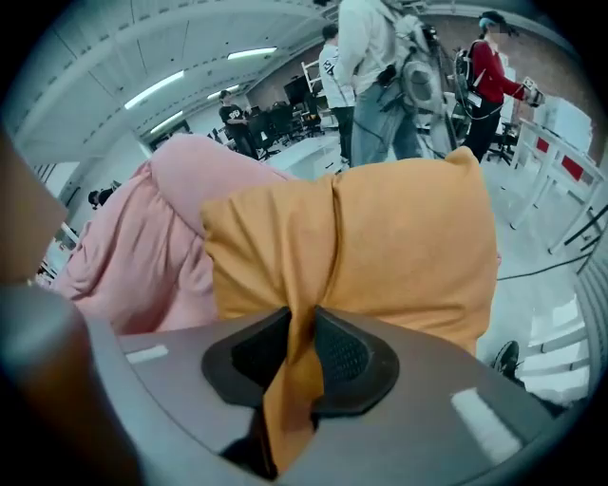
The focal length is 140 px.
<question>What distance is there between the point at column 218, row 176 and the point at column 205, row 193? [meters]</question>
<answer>The distance is about 0.037m.</answer>
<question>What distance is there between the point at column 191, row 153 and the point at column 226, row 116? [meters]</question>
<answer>The distance is about 2.922m.</answer>
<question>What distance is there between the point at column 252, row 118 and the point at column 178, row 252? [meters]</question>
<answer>The distance is about 3.079m.</answer>
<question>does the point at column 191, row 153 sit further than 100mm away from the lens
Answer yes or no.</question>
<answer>Yes.</answer>
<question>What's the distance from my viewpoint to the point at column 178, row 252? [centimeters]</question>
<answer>Estimated at 21.6cm.</answer>
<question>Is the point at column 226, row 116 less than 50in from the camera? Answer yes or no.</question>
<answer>No.</answer>
